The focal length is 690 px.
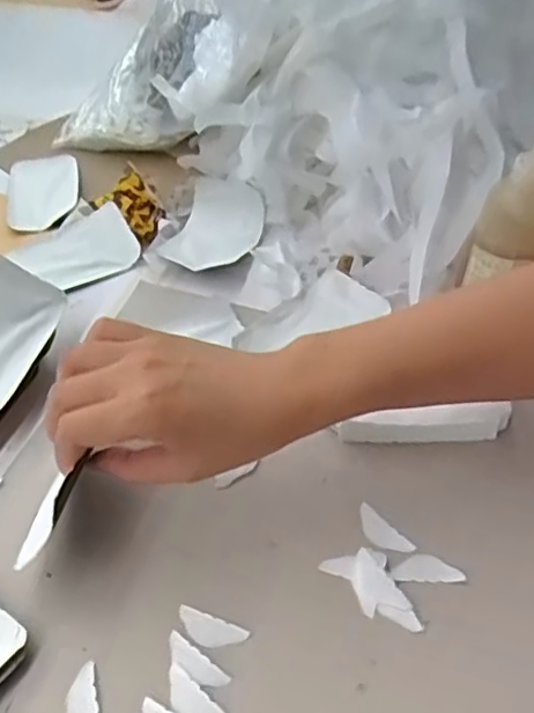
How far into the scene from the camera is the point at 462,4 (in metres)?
0.585

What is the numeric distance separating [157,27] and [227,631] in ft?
1.816

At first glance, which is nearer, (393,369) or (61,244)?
(393,369)

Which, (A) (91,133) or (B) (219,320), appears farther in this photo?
(A) (91,133)

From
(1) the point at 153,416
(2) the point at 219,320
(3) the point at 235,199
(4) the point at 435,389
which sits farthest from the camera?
(3) the point at 235,199

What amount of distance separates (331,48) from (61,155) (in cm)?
28.8

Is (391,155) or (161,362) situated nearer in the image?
(161,362)

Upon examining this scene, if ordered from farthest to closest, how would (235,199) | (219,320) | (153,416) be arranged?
(235,199)
(219,320)
(153,416)

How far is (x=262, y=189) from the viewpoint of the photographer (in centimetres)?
58.9

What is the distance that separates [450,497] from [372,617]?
0.094 m

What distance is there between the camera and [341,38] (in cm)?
59.1

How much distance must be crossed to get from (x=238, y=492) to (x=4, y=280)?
0.237 m

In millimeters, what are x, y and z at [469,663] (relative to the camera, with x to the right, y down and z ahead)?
(105, 159, 351)

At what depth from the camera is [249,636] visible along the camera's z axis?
1.193 ft

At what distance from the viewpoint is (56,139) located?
2.348ft

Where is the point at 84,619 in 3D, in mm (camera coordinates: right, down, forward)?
(-101, 147, 372)

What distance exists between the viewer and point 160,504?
0.419 m

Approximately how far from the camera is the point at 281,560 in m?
0.395

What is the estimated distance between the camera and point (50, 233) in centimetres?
61.1

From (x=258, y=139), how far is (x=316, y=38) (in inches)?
3.95

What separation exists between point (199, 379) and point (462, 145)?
31.4 cm

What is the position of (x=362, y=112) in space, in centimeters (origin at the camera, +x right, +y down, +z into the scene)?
(7.4, -18.9, 55.4)

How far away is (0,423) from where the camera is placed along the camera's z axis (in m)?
0.459
